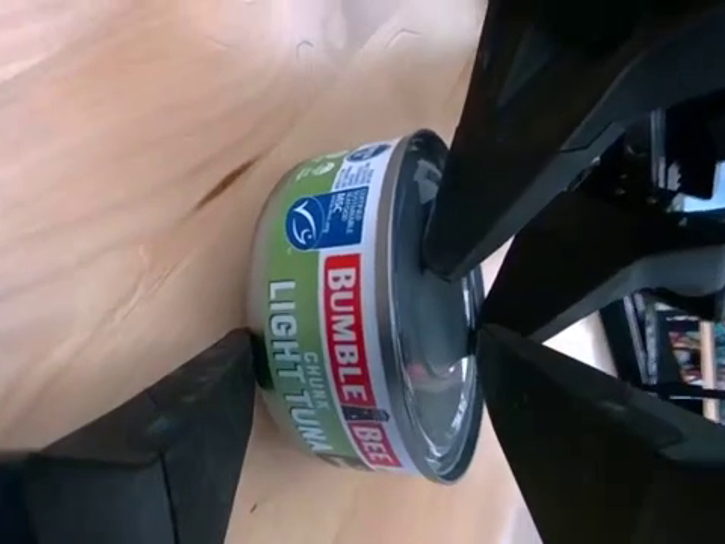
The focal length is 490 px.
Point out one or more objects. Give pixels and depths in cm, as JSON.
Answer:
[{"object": "tin", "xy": [354, 309], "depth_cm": 9.4}]

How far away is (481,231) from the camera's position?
106 millimetres

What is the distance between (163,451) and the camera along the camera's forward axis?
2.30 inches

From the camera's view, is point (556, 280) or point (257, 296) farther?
point (556, 280)

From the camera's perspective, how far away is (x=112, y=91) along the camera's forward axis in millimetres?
84

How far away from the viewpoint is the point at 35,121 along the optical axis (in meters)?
0.073

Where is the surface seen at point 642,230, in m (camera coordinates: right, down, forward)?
(0.081, -0.012, 0.152)

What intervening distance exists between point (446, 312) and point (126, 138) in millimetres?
80

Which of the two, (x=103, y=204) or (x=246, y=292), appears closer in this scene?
(x=103, y=204)

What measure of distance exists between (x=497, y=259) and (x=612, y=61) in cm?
13.7

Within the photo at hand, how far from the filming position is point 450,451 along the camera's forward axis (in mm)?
119

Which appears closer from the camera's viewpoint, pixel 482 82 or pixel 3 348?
pixel 3 348

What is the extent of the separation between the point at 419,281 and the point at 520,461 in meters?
0.040

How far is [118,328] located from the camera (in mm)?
83

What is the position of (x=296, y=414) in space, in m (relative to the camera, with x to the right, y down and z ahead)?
(-0.014, 0.030, 0.104)

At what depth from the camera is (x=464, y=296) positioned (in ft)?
0.445

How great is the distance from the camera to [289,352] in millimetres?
100

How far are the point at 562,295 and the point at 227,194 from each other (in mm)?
98
